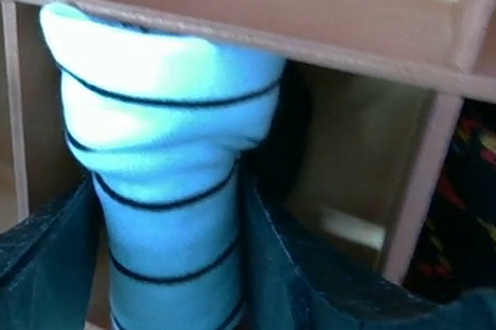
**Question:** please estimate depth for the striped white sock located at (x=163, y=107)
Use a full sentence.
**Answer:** The camera's distance to the striped white sock located at (x=163, y=107) comes out to 10.9 cm.

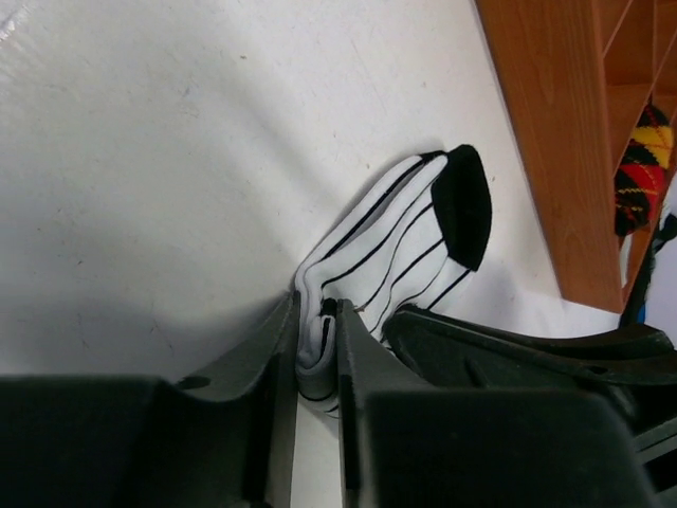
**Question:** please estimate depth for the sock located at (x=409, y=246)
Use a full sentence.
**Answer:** The camera's distance to the sock located at (x=409, y=246) comes out to 18.4 cm.

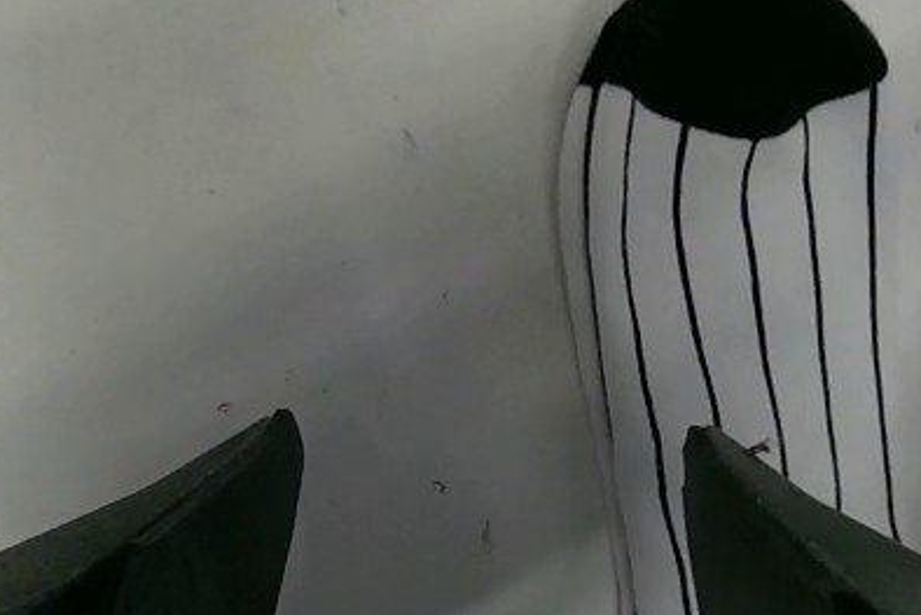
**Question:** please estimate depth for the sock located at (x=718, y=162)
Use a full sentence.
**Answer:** The camera's distance to the sock located at (x=718, y=162) comes out to 20.1 cm.

